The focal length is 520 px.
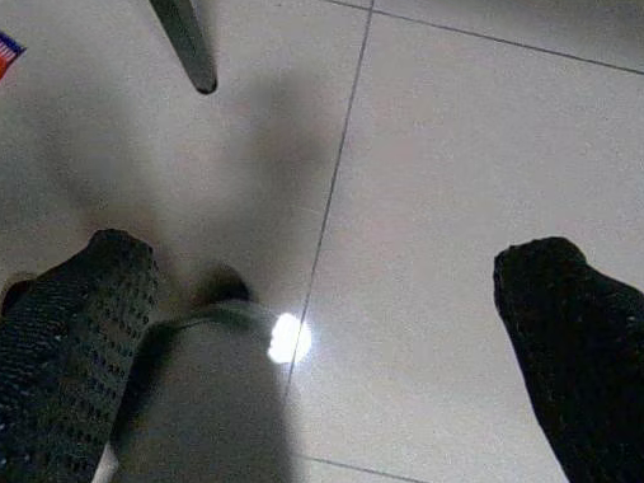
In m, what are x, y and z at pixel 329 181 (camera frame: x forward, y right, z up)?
(0.600, 0.007, 0.072)

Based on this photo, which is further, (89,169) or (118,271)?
(89,169)

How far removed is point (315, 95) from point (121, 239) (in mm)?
528

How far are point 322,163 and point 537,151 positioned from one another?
0.270 metres

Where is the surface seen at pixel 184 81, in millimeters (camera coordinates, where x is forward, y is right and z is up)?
(569, -159, 184)

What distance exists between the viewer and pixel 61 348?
2.53 inches

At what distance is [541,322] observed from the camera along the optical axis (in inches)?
3.45

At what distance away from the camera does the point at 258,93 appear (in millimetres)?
581

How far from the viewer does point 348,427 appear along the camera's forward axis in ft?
2.028

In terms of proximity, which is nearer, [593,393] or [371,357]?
[593,393]

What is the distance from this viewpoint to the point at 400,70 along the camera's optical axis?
607 millimetres

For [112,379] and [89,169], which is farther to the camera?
[89,169]

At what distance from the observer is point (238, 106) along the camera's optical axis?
1.899ft

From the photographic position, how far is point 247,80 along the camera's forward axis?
57.9 cm

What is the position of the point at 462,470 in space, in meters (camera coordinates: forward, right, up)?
(0.642, 0.169, -0.276)

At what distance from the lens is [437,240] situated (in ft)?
2.047

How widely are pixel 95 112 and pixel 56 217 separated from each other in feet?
0.423

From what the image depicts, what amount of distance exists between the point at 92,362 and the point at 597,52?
28.84 inches

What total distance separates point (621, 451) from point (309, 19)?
59.4 centimetres

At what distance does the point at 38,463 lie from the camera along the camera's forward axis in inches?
2.40

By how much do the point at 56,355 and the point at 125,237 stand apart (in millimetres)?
40
